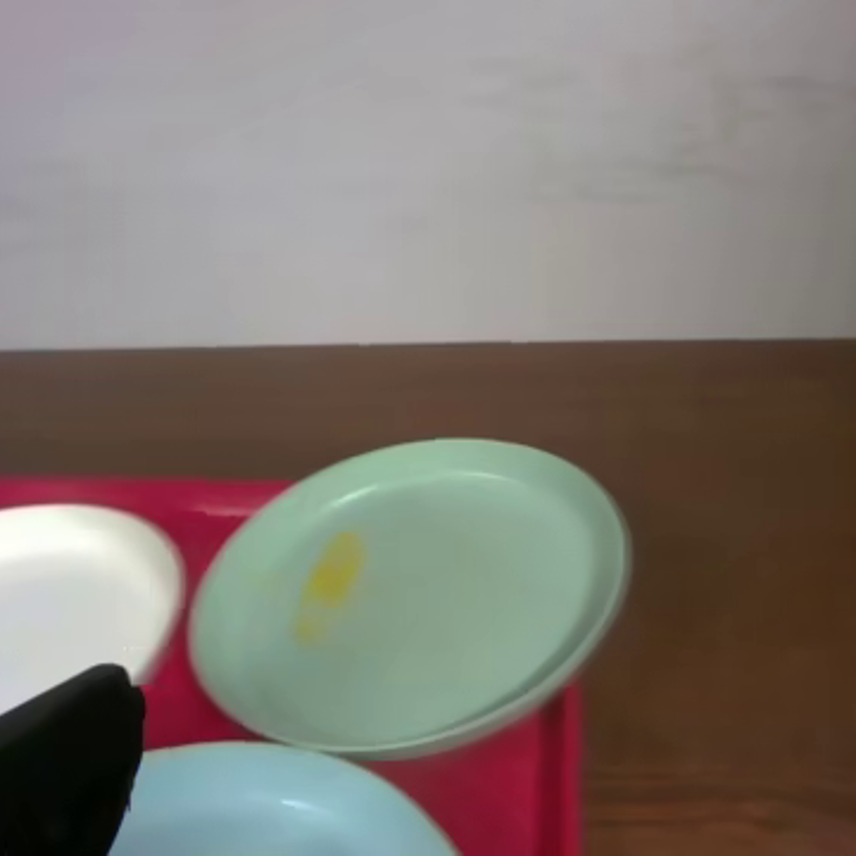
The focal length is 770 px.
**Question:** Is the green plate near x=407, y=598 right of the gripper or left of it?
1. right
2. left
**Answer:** 2.

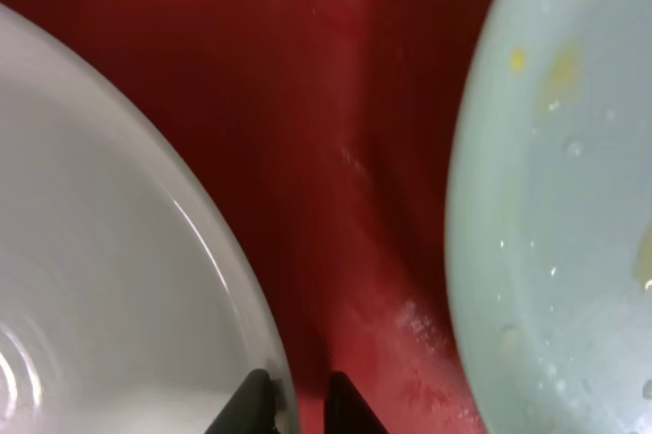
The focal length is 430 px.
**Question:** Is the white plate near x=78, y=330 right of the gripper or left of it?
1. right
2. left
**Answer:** 2.

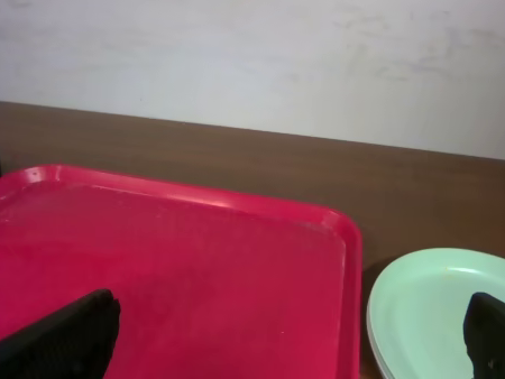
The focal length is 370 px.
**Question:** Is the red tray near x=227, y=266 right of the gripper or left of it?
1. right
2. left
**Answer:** 2.

